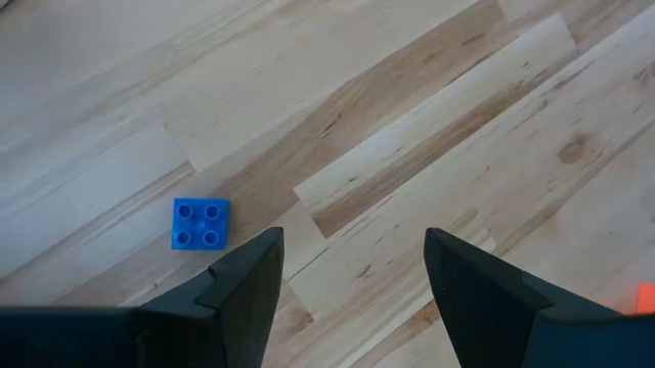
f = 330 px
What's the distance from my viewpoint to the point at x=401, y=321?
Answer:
approximately 247 mm
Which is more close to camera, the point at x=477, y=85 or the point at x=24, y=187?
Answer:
the point at x=24, y=187
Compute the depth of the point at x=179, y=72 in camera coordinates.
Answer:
approximately 218 mm
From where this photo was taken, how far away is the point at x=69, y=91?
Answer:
approximately 204 mm
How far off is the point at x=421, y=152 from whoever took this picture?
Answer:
approximately 253 mm
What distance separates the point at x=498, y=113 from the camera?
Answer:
approximately 267 mm
